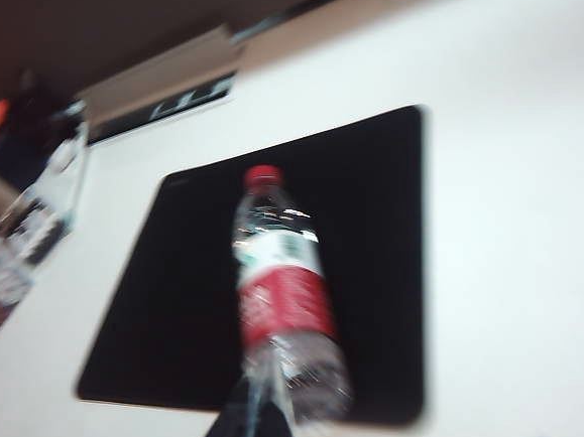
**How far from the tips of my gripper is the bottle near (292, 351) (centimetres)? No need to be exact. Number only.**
20

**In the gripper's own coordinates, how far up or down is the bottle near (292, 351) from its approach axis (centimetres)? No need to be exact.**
down by 15

